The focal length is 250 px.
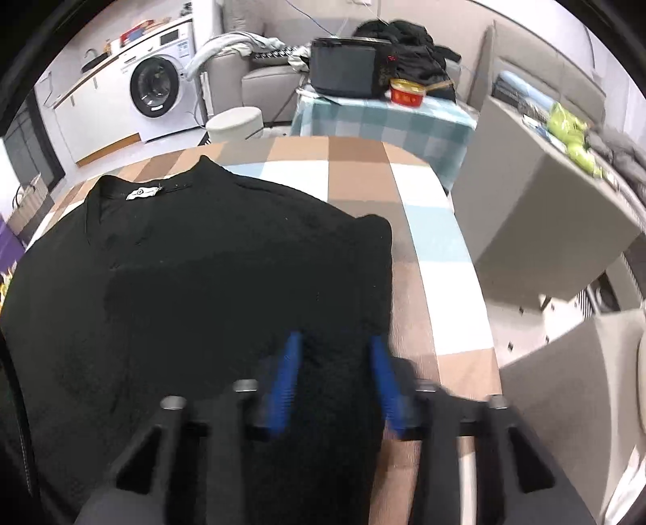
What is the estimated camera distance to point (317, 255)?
0.166 m

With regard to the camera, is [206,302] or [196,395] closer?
[196,395]

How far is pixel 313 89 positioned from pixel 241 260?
2.860 ft

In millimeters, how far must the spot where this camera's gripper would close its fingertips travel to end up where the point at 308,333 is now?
18

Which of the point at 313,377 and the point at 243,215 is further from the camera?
the point at 243,215

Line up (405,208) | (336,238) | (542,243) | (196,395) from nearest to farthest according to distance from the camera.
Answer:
(196,395)
(336,238)
(405,208)
(542,243)

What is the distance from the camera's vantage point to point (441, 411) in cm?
6.4

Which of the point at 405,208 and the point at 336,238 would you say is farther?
the point at 405,208

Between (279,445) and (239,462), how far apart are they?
0.066 m

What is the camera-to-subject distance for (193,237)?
0.576 ft

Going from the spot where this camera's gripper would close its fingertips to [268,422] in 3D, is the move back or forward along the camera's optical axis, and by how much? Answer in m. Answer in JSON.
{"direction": "back", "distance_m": 0.065}

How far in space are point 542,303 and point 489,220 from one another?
517 mm

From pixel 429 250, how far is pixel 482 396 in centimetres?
12.0

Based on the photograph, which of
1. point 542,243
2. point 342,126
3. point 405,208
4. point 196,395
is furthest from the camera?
point 342,126

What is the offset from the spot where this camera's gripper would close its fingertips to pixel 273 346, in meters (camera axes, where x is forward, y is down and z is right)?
(0.004, 0.002, -0.035)

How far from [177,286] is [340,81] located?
0.820 m

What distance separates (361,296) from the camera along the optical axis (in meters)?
0.150

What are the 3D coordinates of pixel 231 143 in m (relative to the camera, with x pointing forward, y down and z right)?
(0.288, -0.188, -0.144)

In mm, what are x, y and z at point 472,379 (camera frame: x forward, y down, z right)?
(135, 67, 91)

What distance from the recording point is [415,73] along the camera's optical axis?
0.791m

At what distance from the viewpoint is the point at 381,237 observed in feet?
0.568

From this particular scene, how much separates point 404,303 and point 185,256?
0.541 feet

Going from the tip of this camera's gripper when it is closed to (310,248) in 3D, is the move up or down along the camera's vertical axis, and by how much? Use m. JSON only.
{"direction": "up", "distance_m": 0.057}

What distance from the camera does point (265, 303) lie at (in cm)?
14.7

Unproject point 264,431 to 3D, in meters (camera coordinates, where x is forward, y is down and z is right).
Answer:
(0.063, 0.047, -0.022)

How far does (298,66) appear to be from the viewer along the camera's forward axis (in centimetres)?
98.1

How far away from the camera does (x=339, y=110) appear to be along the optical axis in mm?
658
